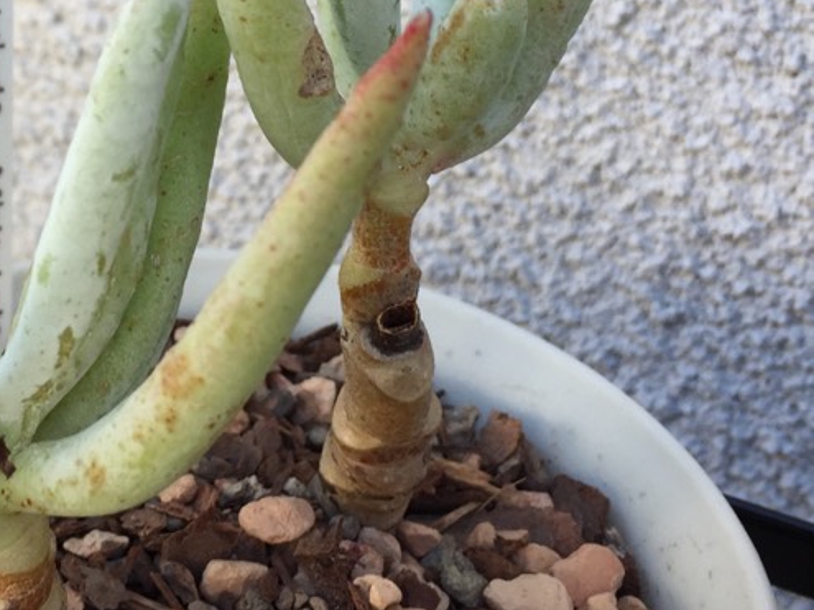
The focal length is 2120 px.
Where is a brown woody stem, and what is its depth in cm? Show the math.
Position in the image: (380, 377)
Endpoints: (380, 525), (383, 209)
Apparent span = sqrt((383 - 380)**2 + (525 - 209)**2) = 316 px
Physical span ~ 4.9 cm
Distance from the camera = focal length * physical span / apparent span = 2120 * 4.9 / 316 = 32.9 cm
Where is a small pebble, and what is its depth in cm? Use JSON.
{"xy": [530, 607], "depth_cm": 33.9}
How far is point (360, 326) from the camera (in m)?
0.326
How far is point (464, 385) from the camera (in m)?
0.387
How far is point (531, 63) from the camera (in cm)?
30.6
